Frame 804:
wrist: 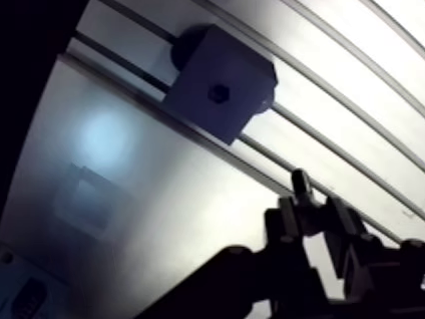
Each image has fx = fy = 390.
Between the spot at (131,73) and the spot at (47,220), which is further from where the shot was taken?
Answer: It's the spot at (47,220).
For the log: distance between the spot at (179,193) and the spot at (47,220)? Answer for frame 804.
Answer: That's roughly 19.7 cm.
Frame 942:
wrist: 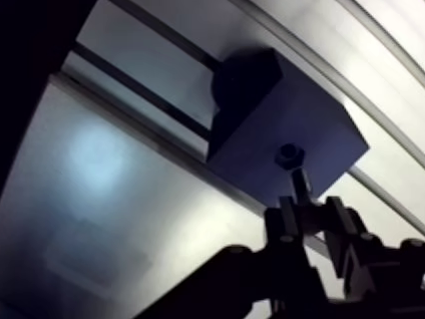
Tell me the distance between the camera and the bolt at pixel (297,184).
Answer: Close to 19.6 cm.
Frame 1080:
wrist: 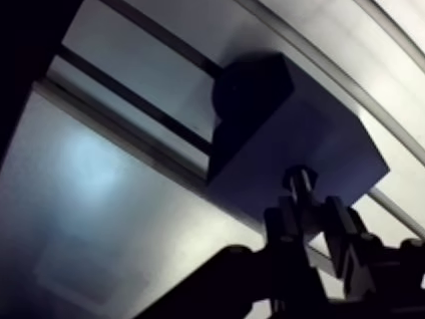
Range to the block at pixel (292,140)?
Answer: Maybe 19.2 cm.
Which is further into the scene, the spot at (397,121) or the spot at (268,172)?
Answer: The spot at (397,121) sits farther back.
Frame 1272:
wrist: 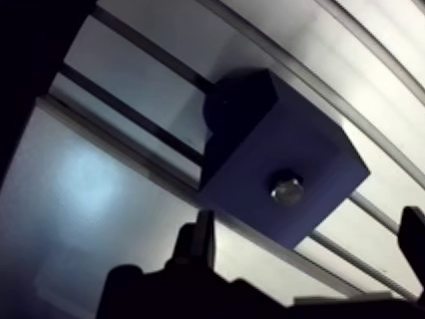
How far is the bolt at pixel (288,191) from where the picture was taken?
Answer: 21.6 cm, roughly.
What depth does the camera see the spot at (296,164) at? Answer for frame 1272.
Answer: It's about 21.7 cm away.
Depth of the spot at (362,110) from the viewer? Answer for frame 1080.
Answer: Estimated at 25.5 cm.
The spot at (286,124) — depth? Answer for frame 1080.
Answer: Estimated at 18.7 cm.
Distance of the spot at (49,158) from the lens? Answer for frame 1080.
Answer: I'd say 27.8 cm.
